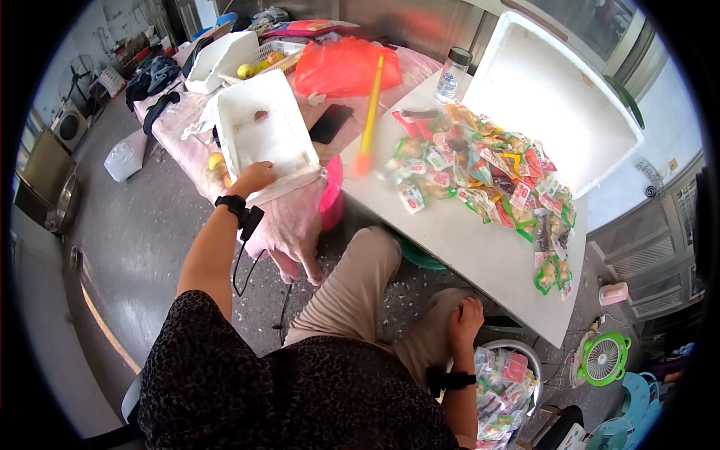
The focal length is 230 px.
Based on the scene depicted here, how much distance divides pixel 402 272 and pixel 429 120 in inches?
23.73

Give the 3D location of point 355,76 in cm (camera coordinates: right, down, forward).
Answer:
(-2.2, -51.7, 67.4)

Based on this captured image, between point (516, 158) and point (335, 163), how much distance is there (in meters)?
0.504

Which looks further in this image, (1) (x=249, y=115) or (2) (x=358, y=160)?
(1) (x=249, y=115)

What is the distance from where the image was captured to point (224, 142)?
47.2 centimetres

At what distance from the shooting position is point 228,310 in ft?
0.915

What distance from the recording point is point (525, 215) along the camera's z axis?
486 mm

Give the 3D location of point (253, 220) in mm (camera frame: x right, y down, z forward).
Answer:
(-214, -9, 421)

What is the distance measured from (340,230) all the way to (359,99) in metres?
0.486

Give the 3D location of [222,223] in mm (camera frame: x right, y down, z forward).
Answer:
(-228, -4, 327)

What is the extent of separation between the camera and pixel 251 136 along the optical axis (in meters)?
0.581

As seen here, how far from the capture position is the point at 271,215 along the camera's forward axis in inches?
20.23

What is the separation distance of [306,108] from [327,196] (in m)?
0.387

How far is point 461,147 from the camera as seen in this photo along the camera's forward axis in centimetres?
52.0

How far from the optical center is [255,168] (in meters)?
0.446

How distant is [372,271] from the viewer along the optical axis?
0.477m

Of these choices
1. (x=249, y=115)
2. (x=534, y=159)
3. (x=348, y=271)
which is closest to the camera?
(x=348, y=271)

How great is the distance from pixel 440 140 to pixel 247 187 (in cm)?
42.5

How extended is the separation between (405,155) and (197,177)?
0.620 meters

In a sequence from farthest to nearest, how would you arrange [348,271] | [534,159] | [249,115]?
[249,115]
[534,159]
[348,271]

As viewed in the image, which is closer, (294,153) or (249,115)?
(294,153)

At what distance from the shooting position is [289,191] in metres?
0.529
